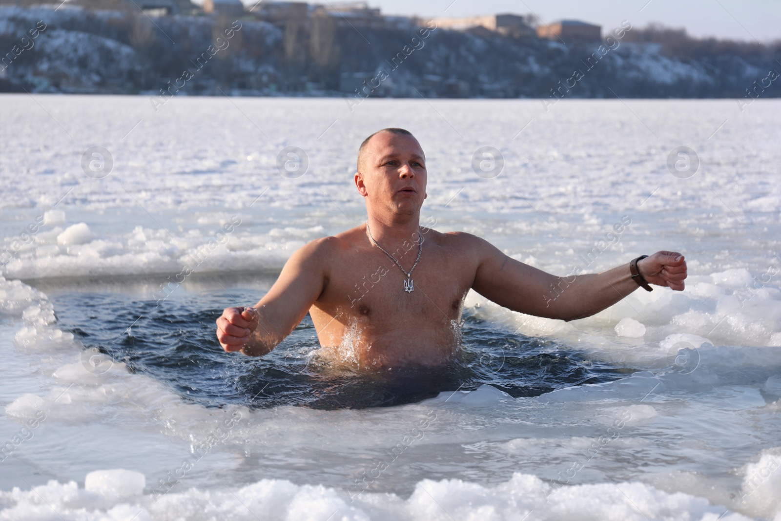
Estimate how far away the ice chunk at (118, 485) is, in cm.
212.7
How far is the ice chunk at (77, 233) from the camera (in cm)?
577.3
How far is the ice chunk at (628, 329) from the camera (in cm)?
395.9
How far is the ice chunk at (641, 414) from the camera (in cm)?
275.0
